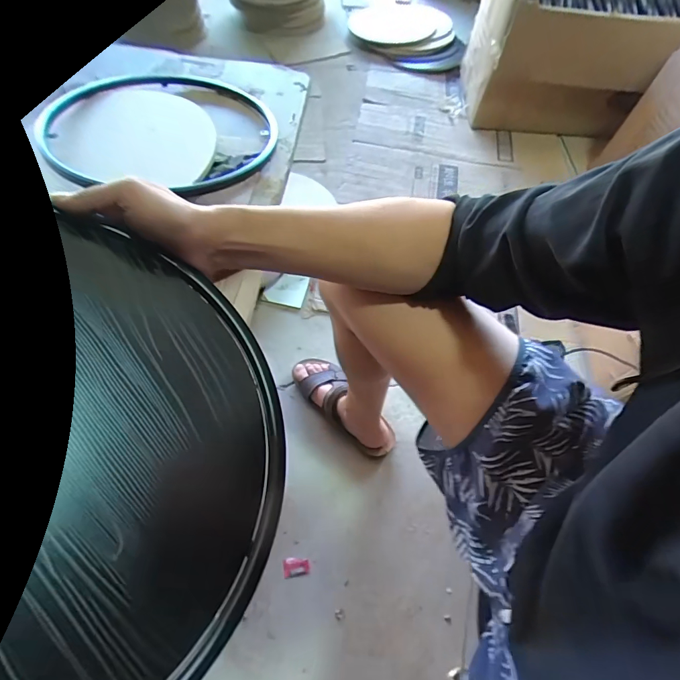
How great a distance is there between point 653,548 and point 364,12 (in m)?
2.716

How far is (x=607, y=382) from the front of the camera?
0.887 meters

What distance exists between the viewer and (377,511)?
84.1 cm

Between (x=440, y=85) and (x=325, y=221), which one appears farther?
(x=440, y=85)

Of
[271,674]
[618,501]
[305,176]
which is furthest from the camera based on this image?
[305,176]

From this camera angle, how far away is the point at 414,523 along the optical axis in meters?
0.830

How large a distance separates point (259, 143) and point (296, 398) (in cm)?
54.3

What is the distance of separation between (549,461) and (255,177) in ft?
2.056

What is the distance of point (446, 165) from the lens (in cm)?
143.8

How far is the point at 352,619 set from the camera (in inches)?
29.41

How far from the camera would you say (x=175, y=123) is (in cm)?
76.1

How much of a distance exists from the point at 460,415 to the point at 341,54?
2015 millimetres

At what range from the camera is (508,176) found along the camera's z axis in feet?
4.739

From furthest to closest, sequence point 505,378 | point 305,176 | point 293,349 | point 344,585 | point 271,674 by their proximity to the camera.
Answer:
point 305,176
point 293,349
point 344,585
point 271,674
point 505,378

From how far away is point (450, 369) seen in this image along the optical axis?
1.385 ft

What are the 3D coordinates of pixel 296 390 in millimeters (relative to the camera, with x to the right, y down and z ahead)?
(-100, 118, 950)

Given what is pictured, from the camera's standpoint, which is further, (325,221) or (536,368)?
(536,368)

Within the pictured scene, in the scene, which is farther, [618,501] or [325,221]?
[325,221]

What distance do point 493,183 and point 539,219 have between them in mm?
1293

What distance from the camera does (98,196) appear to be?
31.8 cm

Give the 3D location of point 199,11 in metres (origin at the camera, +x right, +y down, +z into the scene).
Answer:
(-0.694, -1.625, 2.022)

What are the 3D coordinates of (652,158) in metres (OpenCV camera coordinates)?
(0.176, -0.102, 0.230)

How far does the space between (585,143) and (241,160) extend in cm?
143.9
